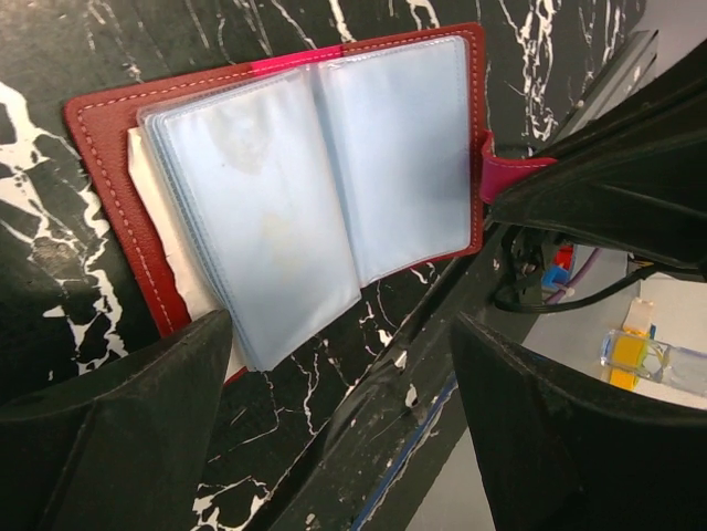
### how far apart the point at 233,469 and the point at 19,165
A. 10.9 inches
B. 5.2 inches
B

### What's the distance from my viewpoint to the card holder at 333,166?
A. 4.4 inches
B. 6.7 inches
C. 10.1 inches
B

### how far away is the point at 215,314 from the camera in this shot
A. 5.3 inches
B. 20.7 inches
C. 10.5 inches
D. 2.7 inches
A

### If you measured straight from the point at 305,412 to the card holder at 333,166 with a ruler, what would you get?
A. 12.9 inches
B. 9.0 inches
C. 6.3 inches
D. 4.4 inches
D

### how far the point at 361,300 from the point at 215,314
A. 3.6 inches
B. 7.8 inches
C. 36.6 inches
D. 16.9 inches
A

